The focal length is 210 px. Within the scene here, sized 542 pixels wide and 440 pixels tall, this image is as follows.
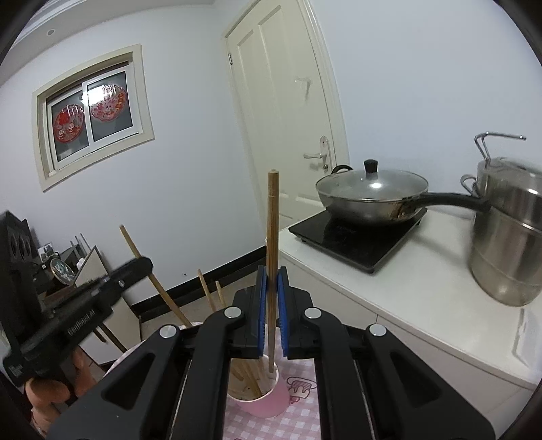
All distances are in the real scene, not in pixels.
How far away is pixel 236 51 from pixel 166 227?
1448 millimetres

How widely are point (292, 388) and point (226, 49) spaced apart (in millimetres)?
1961

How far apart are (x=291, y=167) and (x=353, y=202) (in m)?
0.842

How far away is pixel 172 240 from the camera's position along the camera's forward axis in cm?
150.8

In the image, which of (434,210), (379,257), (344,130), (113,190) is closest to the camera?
(379,257)

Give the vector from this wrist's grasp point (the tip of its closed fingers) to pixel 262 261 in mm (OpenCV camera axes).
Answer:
(-74, 340, 1783)

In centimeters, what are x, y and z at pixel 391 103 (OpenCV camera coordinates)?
(42.3, -41.1, 55.5)

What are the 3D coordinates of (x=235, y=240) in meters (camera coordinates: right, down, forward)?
(-0.297, 0.168, 1.799)

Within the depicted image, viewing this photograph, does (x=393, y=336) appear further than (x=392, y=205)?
No

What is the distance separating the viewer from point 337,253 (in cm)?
43.9

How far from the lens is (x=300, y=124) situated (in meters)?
1.001

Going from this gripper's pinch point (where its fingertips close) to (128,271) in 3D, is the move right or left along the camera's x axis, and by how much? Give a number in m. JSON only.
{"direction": "left", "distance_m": 0.119}

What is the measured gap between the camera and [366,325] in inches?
14.10

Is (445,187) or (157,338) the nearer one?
(157,338)

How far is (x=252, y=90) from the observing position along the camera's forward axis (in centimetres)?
122.0

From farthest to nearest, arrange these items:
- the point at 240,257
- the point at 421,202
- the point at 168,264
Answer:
1. the point at 240,257
2. the point at 168,264
3. the point at 421,202

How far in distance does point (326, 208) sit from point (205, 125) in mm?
1296

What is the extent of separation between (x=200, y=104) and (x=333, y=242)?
1461mm

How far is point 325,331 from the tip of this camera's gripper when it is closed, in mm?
64

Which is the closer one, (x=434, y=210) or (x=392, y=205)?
(x=392, y=205)

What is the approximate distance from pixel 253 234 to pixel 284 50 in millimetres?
1470

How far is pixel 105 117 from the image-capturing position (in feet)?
3.532

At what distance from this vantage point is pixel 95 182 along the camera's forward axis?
109.7cm

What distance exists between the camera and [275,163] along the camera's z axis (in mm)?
1349

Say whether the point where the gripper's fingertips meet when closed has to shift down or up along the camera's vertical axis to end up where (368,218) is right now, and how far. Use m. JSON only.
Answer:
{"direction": "up", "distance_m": 0.043}

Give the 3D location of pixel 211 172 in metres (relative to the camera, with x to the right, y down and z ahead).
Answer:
(-0.449, -0.379, 1.552)

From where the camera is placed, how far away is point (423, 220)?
0.532m
